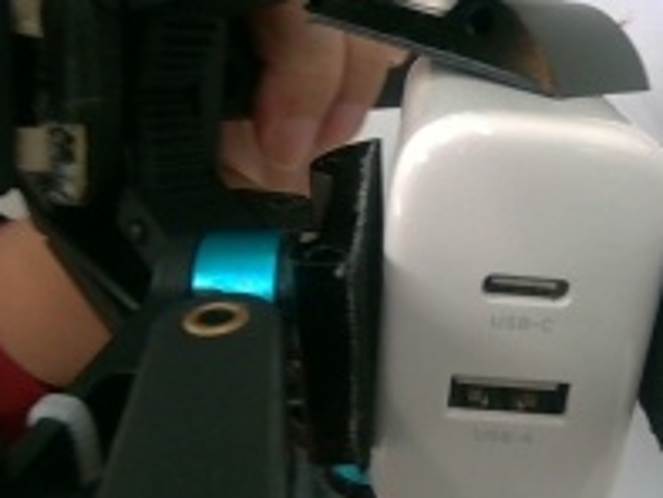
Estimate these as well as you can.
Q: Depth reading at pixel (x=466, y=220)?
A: around 3.4 inches
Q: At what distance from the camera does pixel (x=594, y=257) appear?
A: around 3.3 inches
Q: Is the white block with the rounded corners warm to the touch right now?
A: I can't tell its temperature from a photo.
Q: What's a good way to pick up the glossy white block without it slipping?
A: Grip it gently but firmly across its opposite flat sides, keeping the fingers clear of the openings on its face.
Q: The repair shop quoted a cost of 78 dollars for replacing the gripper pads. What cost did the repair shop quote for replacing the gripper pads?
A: The repair shop quoted 78 dollars.
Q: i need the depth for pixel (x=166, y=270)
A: around 3.8 inches
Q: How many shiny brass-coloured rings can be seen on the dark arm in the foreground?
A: There is one brass-coloured ring on the dark arm.
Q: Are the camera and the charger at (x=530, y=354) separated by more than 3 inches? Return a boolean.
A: true
